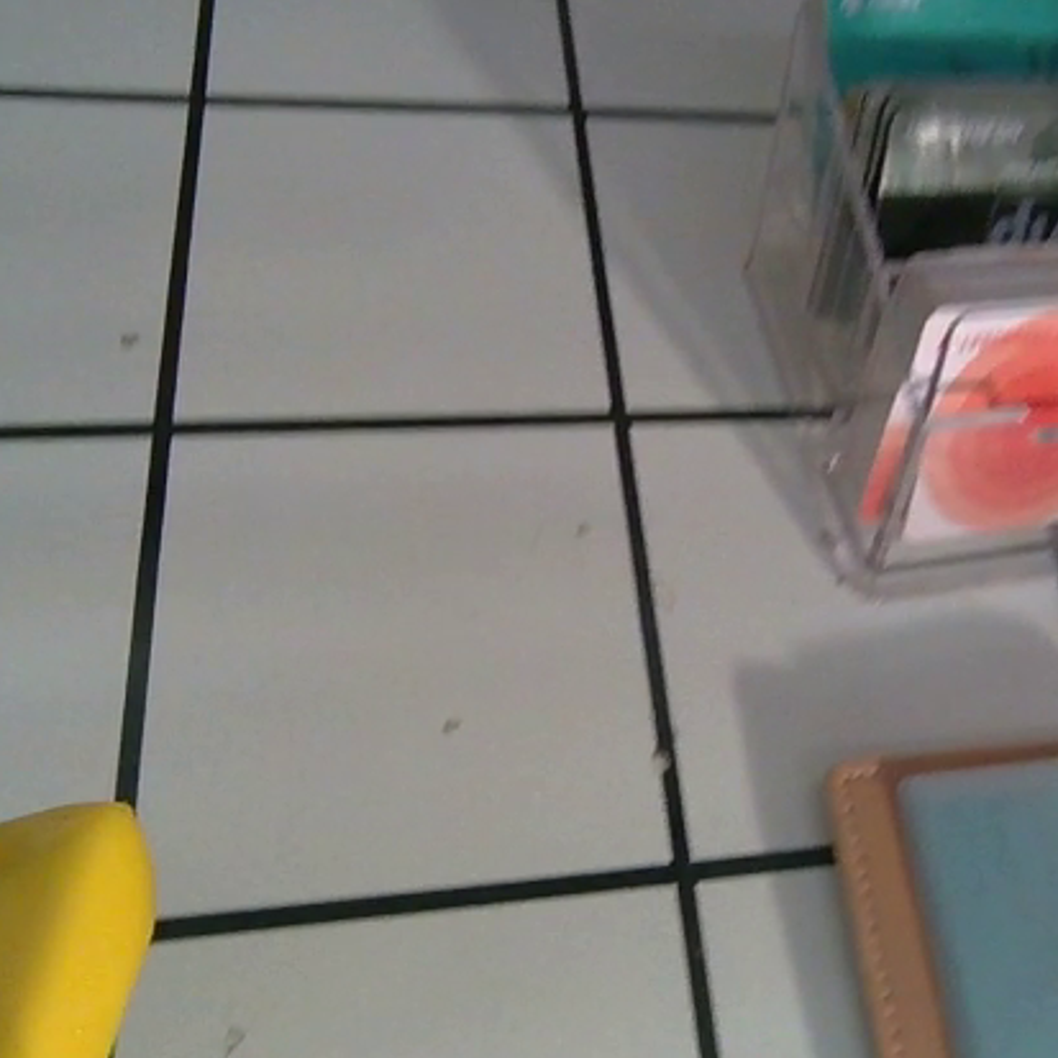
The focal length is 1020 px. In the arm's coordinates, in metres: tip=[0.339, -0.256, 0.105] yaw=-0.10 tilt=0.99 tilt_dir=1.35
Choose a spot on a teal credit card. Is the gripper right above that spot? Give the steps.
Teal credit card: at (908, 21)
Where the gripper would land: (539, 955)
Error right in the image ≈ 0.064 m
Error up in the image ≈ 0.178 m
Image right, in the arm's axes = (cos(yaw), sin(yaw)) = (cos(-0.10), sin(-0.10)) = (0.995, -0.100)
Image up, in the arm's axes = (-sin(yaw), cos(yaw)) = (0.100, 0.995)
Move = error right * image right + error up * image up = 0.064 * (0.995, -0.100) + 0.178 * (0.100, 0.995) = (0.081, 0.171) m
Target = tip + move = (0.339, -0.256) + (0.081, 0.171) = (0.420, -0.085) m
Length of the move = sqrt(0.081^2 + 0.171^2) = 0.189 m
Lined up (within 0.02 m)? 0.189 >= 0.02, so no
